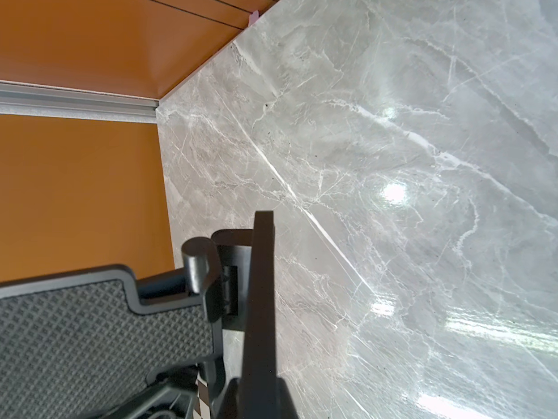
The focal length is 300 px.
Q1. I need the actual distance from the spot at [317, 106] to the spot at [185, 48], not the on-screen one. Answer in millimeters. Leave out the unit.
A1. 270

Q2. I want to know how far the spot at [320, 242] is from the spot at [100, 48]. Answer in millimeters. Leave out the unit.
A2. 421

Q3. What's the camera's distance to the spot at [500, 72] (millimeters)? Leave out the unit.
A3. 223

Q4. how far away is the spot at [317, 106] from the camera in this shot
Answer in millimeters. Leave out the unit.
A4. 337

